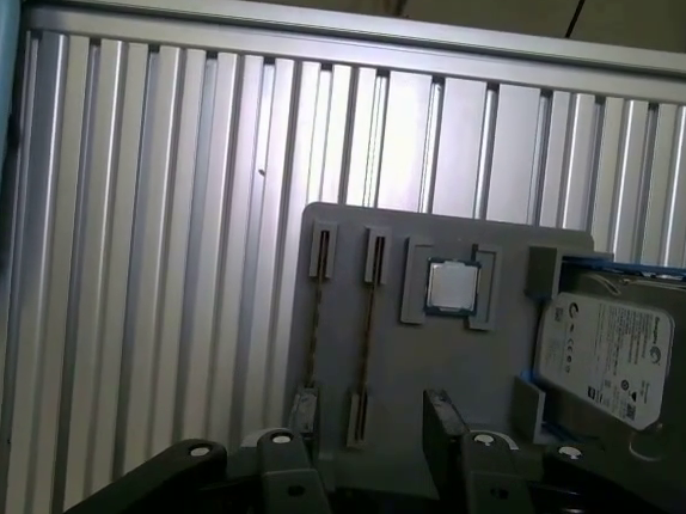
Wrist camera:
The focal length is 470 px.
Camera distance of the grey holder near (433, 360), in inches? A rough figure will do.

13 inches

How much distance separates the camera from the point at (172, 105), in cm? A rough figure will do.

32 centimetres

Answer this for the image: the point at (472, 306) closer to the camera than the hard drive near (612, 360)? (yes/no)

no

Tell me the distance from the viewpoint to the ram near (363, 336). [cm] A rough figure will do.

33 centimetres

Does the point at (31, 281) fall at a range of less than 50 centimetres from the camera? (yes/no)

yes

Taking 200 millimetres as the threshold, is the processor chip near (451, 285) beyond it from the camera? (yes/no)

yes

